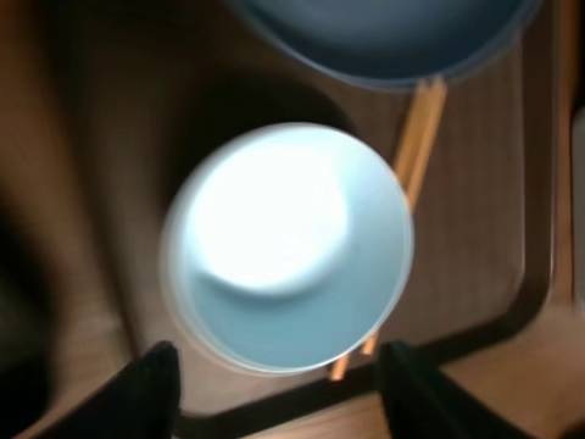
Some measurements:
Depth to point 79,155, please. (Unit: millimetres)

189 millimetres.

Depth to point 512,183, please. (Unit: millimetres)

284 millimetres.

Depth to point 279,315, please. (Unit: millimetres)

218 millimetres.

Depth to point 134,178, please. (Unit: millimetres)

199 millimetres.

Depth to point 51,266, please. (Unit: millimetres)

194 millimetres.

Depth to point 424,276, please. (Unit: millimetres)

272 millimetres.

